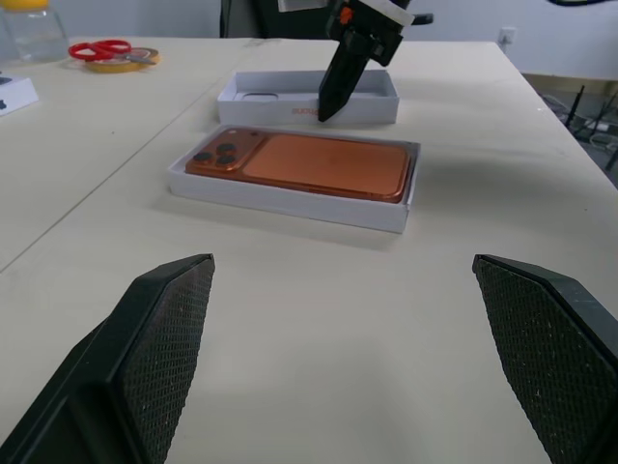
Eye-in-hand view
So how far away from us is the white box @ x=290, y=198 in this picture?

251 mm

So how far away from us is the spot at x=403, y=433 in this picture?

137 mm

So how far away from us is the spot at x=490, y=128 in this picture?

362 mm

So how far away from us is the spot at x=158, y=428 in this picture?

67 mm

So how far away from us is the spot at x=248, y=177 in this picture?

262 mm

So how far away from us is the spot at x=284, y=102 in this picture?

372 mm

